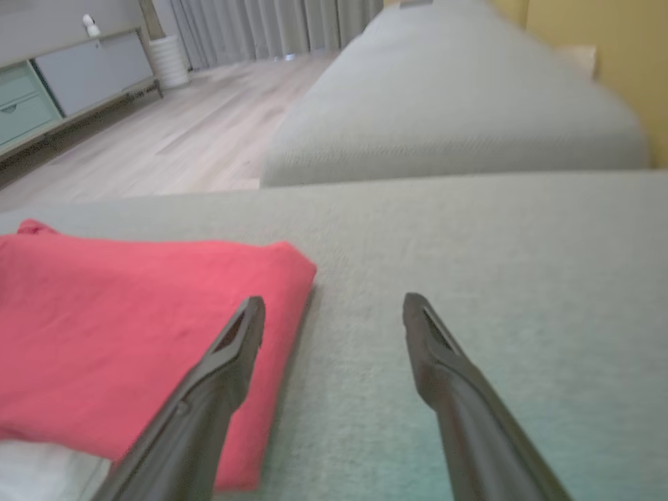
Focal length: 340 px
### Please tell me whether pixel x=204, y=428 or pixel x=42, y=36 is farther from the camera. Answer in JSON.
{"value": "pixel x=42, y=36"}

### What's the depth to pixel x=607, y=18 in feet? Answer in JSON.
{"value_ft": 2.1}

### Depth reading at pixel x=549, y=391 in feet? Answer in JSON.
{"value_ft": 0.4}

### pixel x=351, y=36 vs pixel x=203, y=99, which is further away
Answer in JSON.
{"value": "pixel x=351, y=36"}

